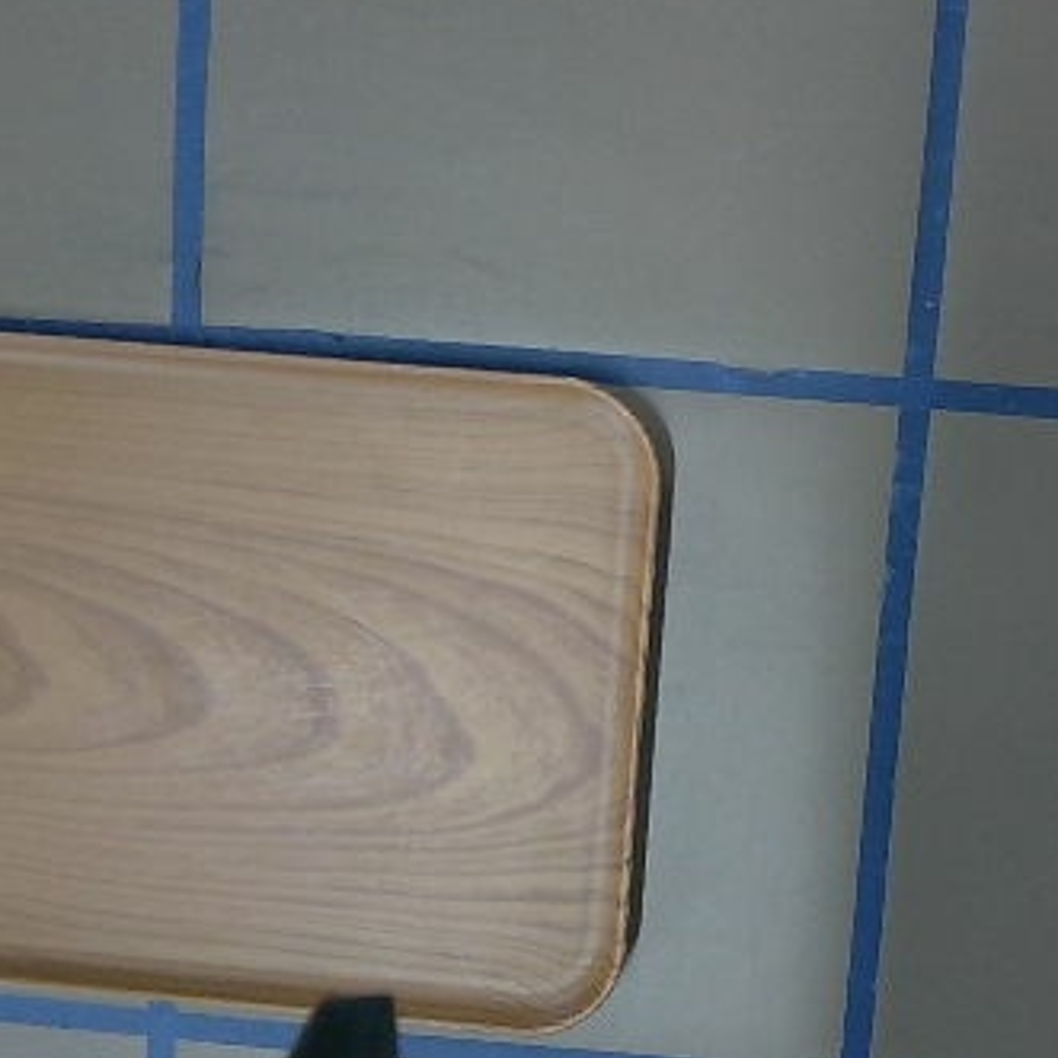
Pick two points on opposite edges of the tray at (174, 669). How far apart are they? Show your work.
Physical size ≈ 22.5 cm
Opposite edges: (155, 991), (211, 348)
Size in the image = √((211 − 155)² + (991 − 348)²) = 645 px
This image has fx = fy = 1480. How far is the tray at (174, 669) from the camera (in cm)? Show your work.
Distance from the camera = focal length × physical size / size in the image = 1480 × 22.5 / 645 = 51.6 cm
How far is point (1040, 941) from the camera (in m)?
0.504
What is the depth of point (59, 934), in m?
0.516
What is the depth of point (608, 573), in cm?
49.5
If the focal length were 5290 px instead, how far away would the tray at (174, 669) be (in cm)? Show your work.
Distance from the camera = focal length × physical size / size in the image = 5290 × 22.5 / 645 = 184.5 cm
